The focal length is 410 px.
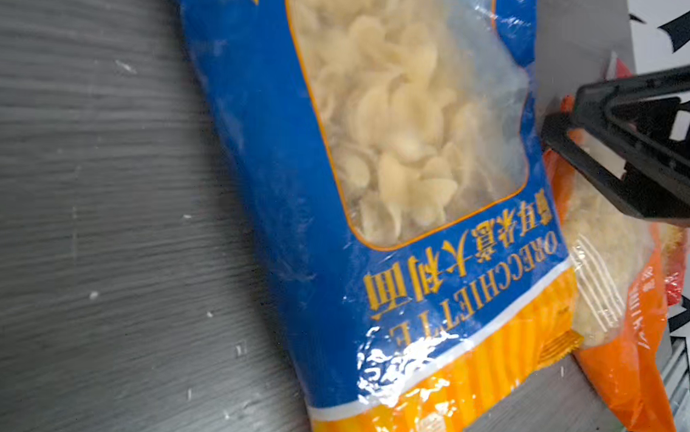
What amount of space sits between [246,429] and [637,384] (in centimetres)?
34.1

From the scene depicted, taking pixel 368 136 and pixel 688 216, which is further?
pixel 688 216

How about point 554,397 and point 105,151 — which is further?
point 554,397

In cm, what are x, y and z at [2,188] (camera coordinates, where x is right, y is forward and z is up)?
(-9.3, 12.2, 0.6)

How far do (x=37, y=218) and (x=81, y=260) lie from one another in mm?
15

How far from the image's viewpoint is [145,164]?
14.6cm

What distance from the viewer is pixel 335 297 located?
0.465 feet

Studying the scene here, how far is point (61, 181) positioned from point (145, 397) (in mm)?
67

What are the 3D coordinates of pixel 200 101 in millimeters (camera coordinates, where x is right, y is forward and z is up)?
(-53, 162, 39)

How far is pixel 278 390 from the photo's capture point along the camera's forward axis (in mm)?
164

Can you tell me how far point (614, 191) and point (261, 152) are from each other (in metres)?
0.209

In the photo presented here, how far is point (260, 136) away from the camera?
139 millimetres

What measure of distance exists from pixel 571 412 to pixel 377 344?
10.87 inches

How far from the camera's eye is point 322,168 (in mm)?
142

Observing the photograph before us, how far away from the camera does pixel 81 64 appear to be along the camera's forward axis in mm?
139

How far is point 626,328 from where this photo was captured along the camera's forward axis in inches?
12.06

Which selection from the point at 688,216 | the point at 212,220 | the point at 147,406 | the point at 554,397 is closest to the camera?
the point at 147,406

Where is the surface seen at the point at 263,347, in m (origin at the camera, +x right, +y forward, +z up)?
(-0.031, 0.162, -0.050)

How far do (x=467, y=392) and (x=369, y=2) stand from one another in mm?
153

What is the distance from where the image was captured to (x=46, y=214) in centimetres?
12.7

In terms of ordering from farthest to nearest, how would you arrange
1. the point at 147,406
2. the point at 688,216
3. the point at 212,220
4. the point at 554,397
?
the point at 554,397
the point at 688,216
the point at 212,220
the point at 147,406

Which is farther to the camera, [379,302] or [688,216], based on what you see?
[688,216]

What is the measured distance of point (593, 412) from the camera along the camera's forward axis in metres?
0.345
